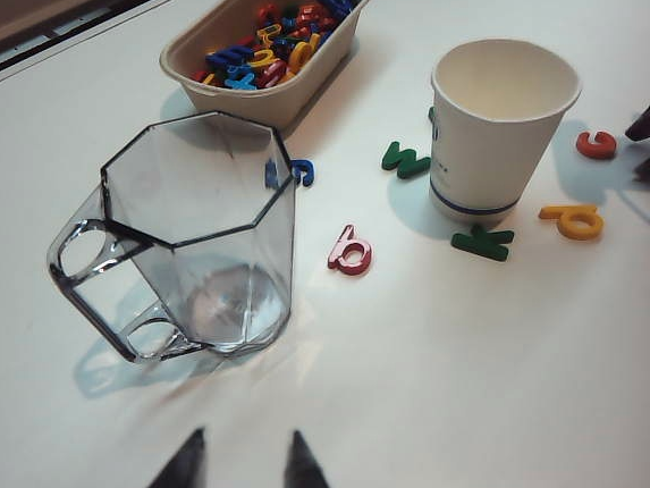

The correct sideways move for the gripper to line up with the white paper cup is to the right.
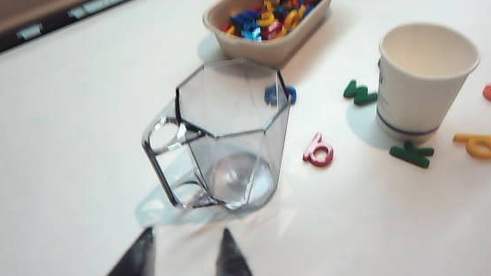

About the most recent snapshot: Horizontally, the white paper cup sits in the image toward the right.
